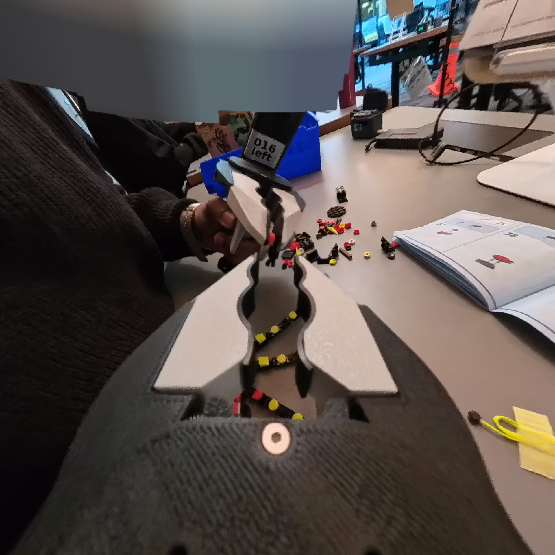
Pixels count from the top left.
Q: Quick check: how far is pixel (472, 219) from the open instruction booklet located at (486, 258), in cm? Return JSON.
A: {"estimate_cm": 8.8}
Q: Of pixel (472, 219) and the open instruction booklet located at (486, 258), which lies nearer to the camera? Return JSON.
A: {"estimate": "open instruction booklet located at (486, 258)"}
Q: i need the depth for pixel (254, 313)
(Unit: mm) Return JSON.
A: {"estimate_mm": 282}
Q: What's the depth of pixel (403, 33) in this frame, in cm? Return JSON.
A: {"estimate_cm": 209.9}
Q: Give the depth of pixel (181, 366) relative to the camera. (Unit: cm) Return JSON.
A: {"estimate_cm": 6.9}
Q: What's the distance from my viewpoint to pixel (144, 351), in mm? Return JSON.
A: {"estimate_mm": 74}
